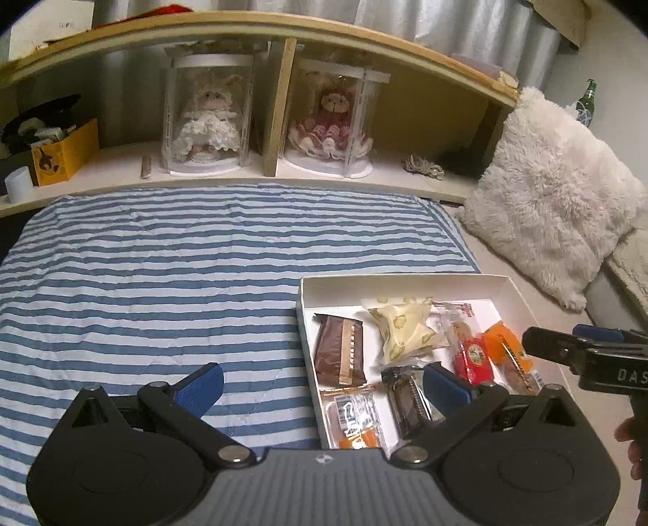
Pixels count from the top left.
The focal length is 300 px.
Of the spot at x=383, y=414 and the spot at x=163, y=144, the more distant from the viewpoint is the spot at x=163, y=144.
The camera sees the spot at x=256, y=216 at a depth of 0.425 m.
Between the spot at x=487, y=345 and the spot at x=375, y=431, the one that comes first in depth is the spot at x=375, y=431.
The distance separating the spot at x=163, y=144 and the spot at x=487, y=345 is roughly 0.603 m.
